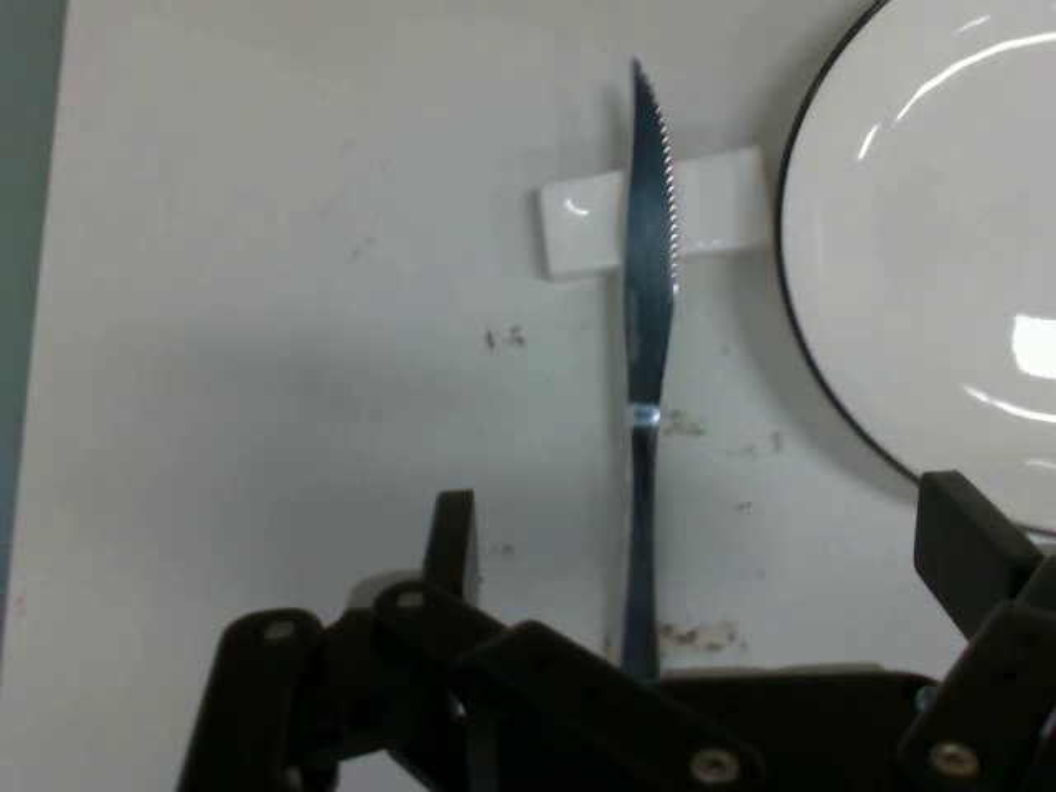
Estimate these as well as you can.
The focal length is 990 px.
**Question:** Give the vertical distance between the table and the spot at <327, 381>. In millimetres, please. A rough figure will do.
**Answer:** Approximately 0 mm

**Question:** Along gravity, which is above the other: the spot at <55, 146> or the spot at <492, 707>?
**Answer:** The spot at <492, 707>

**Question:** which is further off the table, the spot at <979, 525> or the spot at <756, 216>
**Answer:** The spot at <979, 525>

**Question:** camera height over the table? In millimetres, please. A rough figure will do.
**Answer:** Approximately 336 mm

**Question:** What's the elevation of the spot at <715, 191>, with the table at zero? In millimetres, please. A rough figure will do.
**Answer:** Approximately 16 mm

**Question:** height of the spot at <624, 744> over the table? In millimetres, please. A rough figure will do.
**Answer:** Approximately 240 mm

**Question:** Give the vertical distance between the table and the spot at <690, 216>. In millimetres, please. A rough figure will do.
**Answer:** Approximately 16 mm

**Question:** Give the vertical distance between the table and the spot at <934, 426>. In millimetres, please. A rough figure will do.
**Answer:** Approximately 18 mm

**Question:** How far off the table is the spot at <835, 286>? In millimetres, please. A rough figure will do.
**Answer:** Approximately 20 mm

